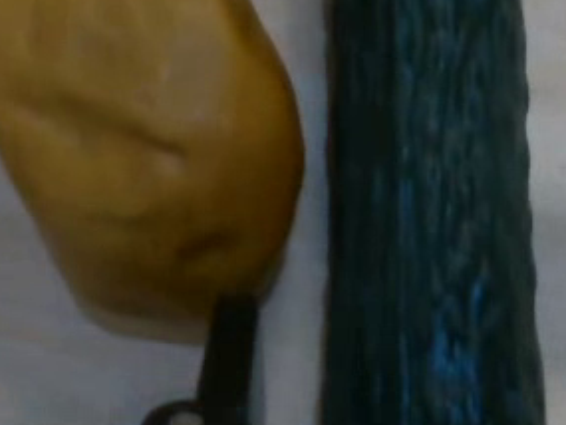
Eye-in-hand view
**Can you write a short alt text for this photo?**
A blurry close-up of a yellowish-brown, potato-like object beside a long, dark green, cucumber-like one on a pale surface.

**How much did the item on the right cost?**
Can't tell from the photo.

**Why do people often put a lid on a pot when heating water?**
A lid keeps heat and steam in, so the water boils faster.

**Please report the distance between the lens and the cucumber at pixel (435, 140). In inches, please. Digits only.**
7.8

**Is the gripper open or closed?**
I can't tell, because too little of the gripper is clearly in view.

